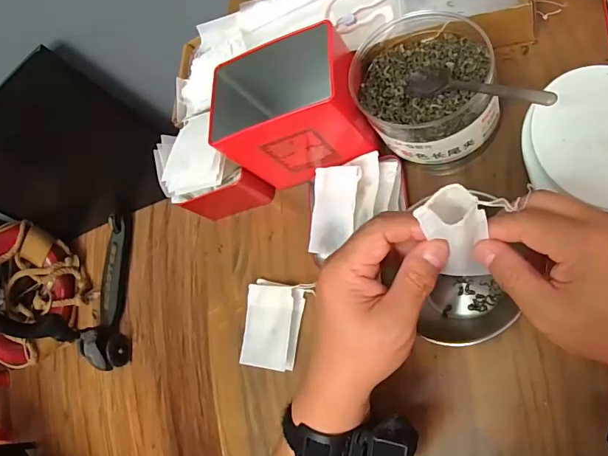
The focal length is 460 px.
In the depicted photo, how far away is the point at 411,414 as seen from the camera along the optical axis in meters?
0.362

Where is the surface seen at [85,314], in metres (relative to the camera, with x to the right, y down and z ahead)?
(-0.924, 0.314, 1.689)

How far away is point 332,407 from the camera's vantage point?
0.289 metres

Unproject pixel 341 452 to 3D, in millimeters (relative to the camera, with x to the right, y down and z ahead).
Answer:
(19, 158, 295)

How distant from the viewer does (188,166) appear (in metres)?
0.413

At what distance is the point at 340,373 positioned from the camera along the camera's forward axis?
0.923 feet

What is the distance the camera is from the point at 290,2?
0.461 m

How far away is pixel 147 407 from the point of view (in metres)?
1.421

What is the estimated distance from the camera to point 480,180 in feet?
1.262

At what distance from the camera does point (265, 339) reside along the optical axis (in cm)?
42.9

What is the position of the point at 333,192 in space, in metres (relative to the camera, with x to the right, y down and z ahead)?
(0.026, -0.031, 0.407)

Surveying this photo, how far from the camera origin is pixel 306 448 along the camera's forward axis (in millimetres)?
296
